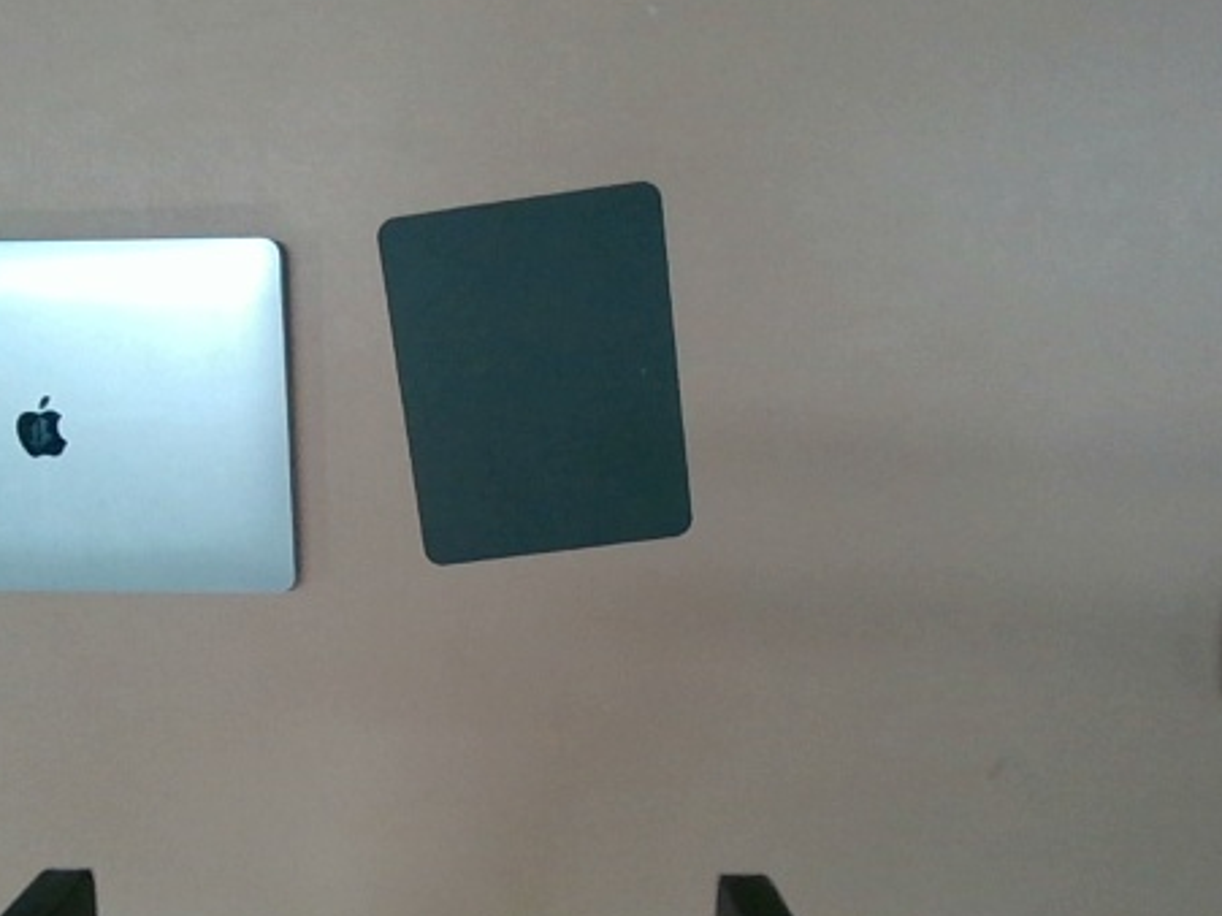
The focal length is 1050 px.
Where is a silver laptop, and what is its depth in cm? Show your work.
Position in the image: (33, 413)
Endpoints: (32, 241), (37, 588)
Size in the image = √((37 − 32)² + (588 − 241)²) = 347 px
Physical size ≈ 21.0 cm
Depth = focal length × physical size / size in the image = 1050 × 21.0 / 347 = 63.5 cm
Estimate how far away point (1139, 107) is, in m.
0.58
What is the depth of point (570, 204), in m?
0.60
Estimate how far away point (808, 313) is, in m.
0.61
